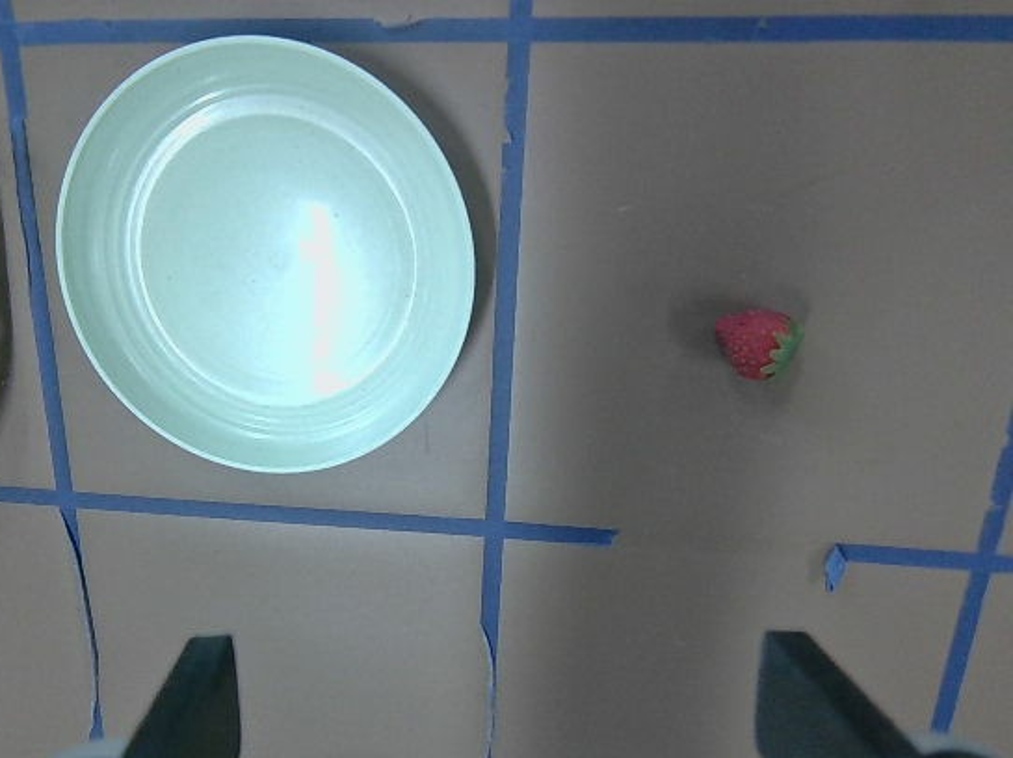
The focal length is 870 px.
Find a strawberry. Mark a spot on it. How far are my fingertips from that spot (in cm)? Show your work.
Where the fingertips would meet: at (494, 653), depth ≈ 15.9 cm
Strawberry: at (759, 339), depth ≈ 37.4 cm
Ahead = object depth - fingertip depth = 37.4 - 15.9 = 21.5 cm
Right of the fingertips ≈ 12.9 cm
Down from the fingertips ≈ -8.3 cm
Straight-line distance = √(ahead² + right² + down²) = √(21.5² + 12.9² + (-8.3)²) = 26.4 cm
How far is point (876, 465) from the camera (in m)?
0.412
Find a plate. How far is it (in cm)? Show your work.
Position in the image: (266, 268)
Edge pixels: (264, 38), (264, 470)
Size in the image = 470 - 38 = 432 px
Actual size ≈ 19.7 cm
Distance = focal length × actual size / size in the image = 870 × 19.7 / 432 = 39.7 cm
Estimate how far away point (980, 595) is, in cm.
42.6
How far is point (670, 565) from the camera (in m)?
0.444
